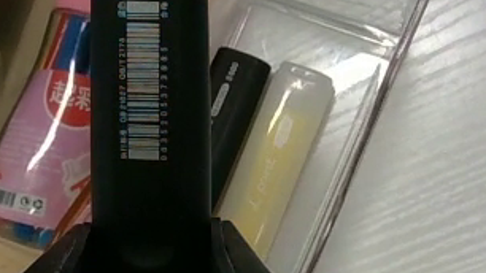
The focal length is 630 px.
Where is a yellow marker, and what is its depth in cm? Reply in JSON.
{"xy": [297, 97], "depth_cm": 25.0}
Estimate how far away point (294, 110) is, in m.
0.25
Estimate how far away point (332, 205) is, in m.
0.25
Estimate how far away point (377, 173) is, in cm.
24.3
